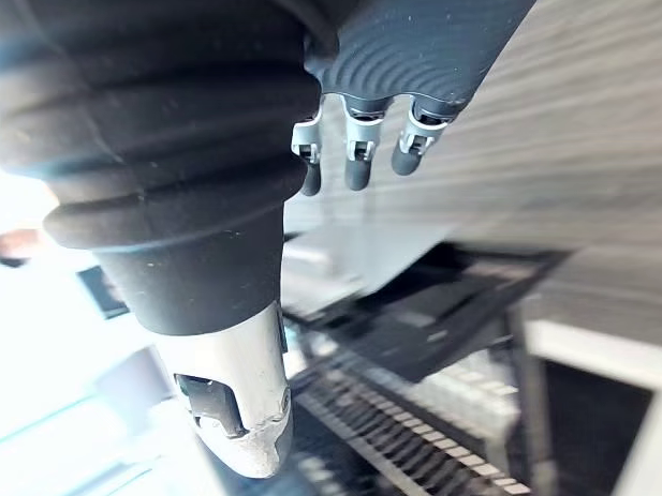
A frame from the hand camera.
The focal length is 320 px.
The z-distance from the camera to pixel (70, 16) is 3.4 cm.
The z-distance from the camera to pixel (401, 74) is 8.6 cm.
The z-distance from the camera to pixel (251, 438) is 8.1 cm.
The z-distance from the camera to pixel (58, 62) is 3.8 cm.
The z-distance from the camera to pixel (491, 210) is 66.9 cm.
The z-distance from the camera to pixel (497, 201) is 65.5 cm.
